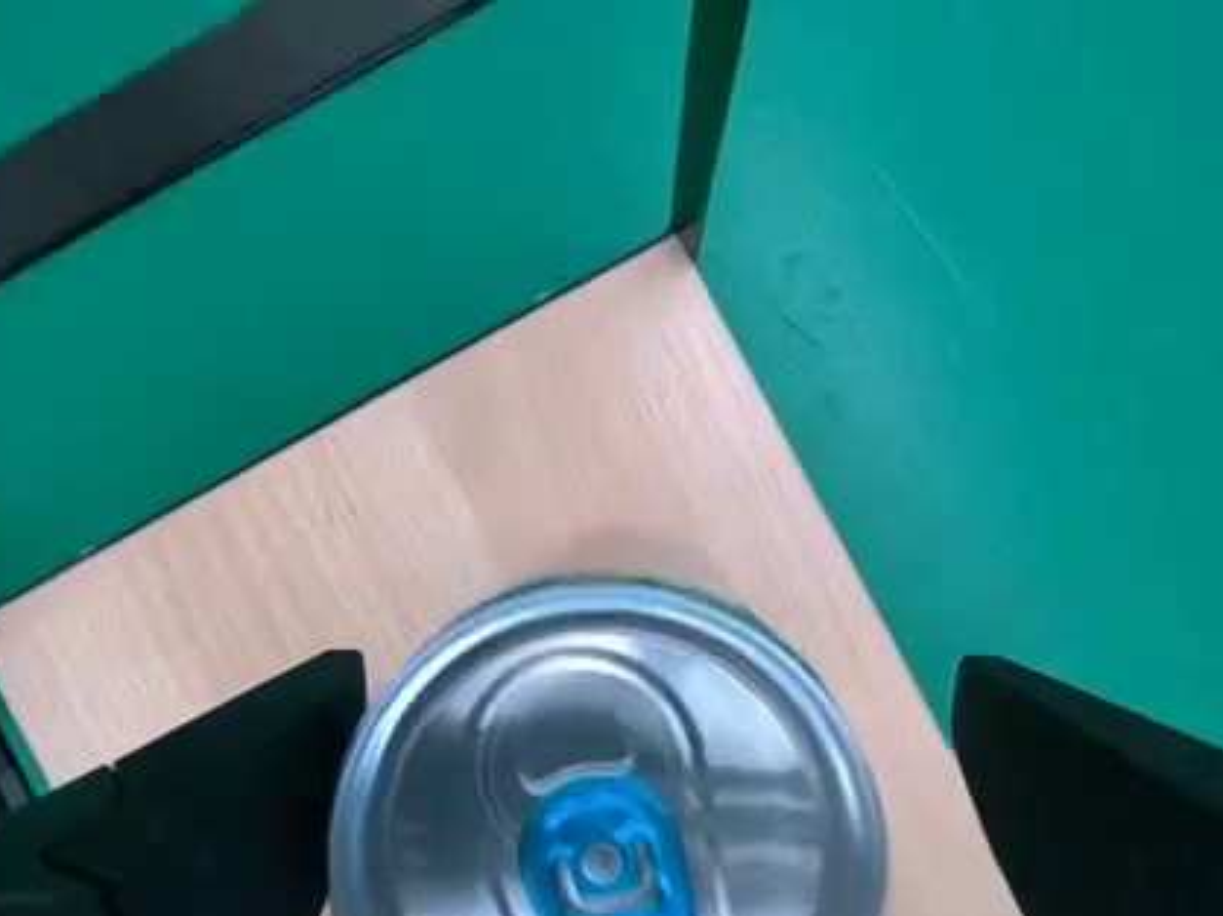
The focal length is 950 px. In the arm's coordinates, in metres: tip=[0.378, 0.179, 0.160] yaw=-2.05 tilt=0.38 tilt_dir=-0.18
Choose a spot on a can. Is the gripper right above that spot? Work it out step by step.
Can: at (610, 832)
Spot straight below the gripper: (666, 693)
Error right in the image ≈ -0.005 m
Error up in the image ≈ -0.009 m
Image right, in the arm's axes = (cos(yaw), sin(yaw)) = (cos(-2.05), sin(-2.05)) = (-0.461, -0.887)
Image up, in the arm's axes = (-sin(yaw), cos(yaw)) = (0.887, -0.461)
Move = error right × image right + error up × image up = -0.005 × (-0.461, -0.887) + (-0.009) × (0.887, -0.461) = (-0.006, 0.009) m
Goal = tip + move = (0.378, 0.179) + (-0.006, 0.009) = (0.372, 0.188) m
Distance to move = √((-0.006)² + 0.009²) = 0.011 m
Lined up (within 0.02 m)? 0.011 < 0.02, so yes
